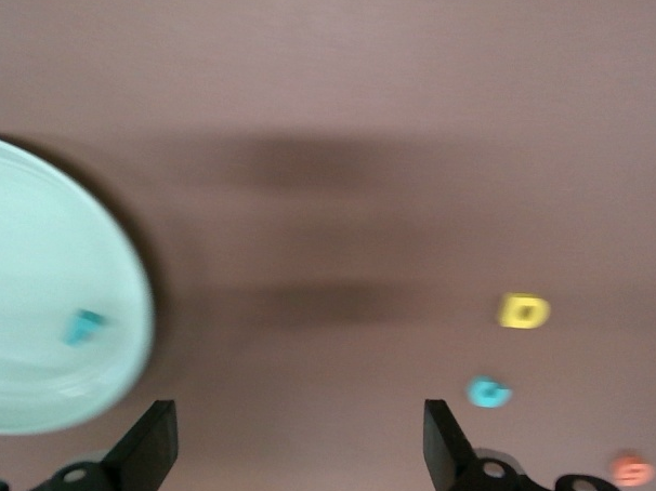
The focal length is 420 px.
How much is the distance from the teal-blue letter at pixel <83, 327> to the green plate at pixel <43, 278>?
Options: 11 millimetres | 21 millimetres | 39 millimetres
39 millimetres
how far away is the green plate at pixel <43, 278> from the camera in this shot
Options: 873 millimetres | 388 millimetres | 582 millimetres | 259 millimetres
259 millimetres
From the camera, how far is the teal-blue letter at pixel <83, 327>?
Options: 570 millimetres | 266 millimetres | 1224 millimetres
266 millimetres
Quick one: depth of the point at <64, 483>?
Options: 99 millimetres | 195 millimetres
99 millimetres
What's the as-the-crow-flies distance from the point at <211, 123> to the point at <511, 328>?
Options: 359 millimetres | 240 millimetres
240 millimetres
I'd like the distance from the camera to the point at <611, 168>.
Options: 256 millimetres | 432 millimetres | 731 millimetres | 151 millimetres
256 millimetres
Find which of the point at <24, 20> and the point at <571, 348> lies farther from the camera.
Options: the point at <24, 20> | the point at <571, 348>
the point at <571, 348>
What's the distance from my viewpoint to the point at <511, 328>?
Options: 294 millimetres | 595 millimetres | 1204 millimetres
294 millimetres
